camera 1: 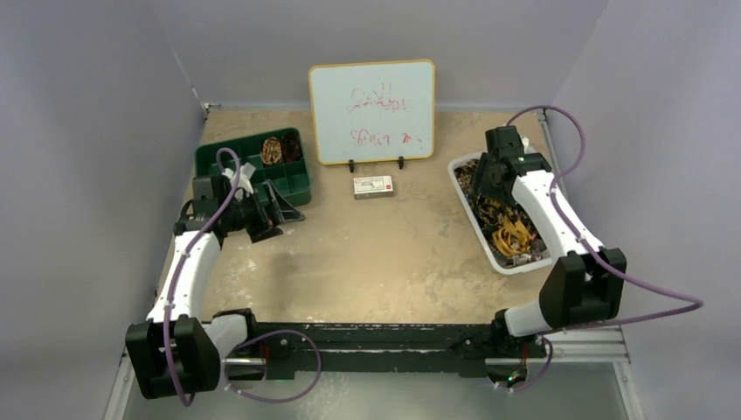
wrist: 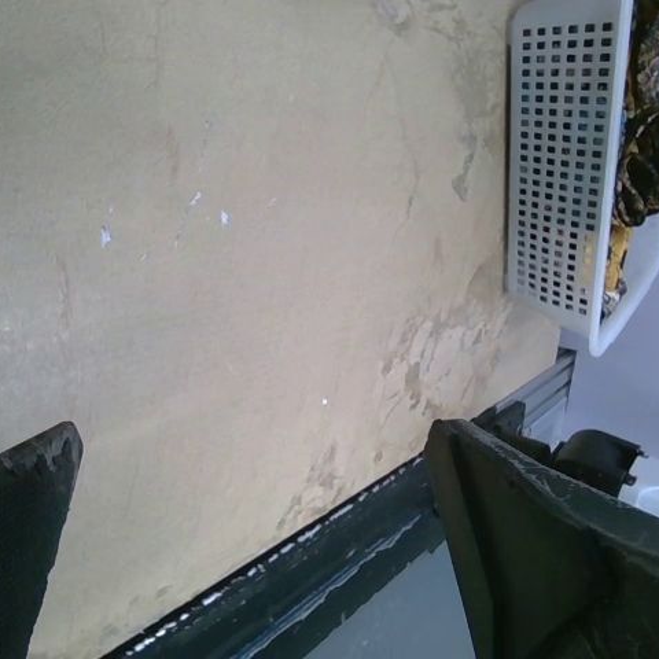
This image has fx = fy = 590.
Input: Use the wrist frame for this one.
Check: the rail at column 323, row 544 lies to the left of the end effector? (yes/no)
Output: no
